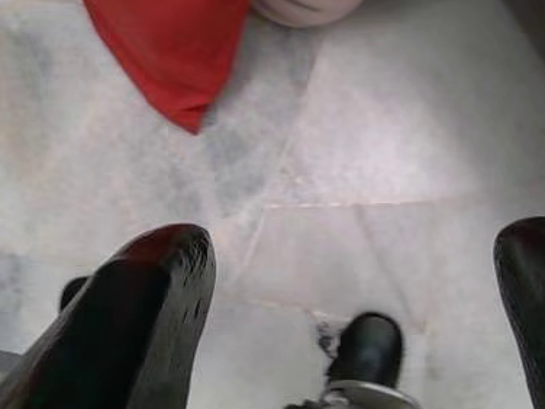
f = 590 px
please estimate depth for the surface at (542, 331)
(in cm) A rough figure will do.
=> 8 cm.
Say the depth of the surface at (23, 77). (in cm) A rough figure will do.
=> 73 cm.
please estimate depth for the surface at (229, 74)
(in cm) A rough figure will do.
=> 63 cm.
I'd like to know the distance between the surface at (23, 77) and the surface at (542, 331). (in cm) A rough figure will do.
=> 76 cm.
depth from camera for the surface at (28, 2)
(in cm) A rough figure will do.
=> 74 cm.
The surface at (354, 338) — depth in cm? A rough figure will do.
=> 60 cm.
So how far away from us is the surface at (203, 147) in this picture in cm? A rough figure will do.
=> 67 cm.
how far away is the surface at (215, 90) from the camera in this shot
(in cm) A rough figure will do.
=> 63 cm.
